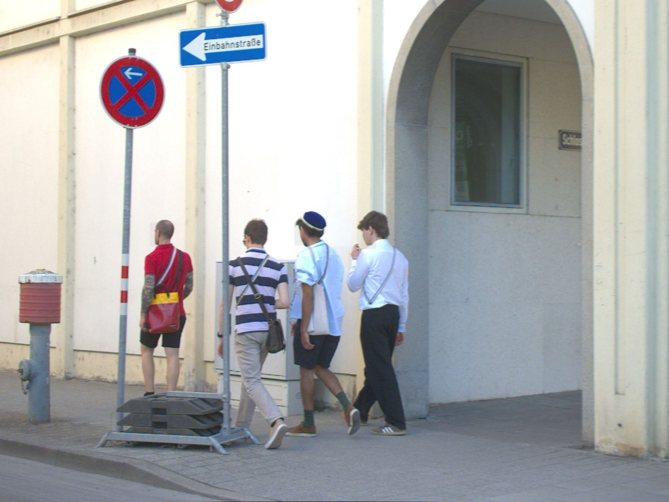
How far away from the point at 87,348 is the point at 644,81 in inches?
344

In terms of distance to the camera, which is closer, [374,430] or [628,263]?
[628,263]

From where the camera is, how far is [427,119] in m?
12.7

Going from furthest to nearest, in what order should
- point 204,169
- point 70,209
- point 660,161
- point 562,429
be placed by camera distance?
1. point 70,209
2. point 204,169
3. point 562,429
4. point 660,161

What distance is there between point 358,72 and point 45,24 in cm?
623

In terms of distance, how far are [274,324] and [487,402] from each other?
11.2 feet

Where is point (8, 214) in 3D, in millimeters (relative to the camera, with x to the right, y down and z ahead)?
(-4257, -470, 18641)

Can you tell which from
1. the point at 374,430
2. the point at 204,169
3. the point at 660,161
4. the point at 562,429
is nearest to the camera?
the point at 660,161

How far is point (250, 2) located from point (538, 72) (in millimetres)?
2976

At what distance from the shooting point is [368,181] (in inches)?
508

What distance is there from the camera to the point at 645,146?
1039 cm

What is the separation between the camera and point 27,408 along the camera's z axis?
14329 millimetres

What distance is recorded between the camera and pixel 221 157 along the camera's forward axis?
14.9 metres

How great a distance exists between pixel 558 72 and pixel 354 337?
4453 mm

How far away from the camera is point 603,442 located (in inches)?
425

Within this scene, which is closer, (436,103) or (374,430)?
(374,430)

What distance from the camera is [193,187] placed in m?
15.3

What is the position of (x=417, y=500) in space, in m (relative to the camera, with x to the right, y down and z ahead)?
(0.53, 1.58, 9.15)

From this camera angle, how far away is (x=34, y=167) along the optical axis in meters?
18.2

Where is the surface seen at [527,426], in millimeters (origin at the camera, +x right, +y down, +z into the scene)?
(1651, 1491, 12312)

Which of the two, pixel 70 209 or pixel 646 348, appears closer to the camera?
pixel 646 348

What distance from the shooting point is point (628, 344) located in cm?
1048

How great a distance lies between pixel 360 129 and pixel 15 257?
709 centimetres
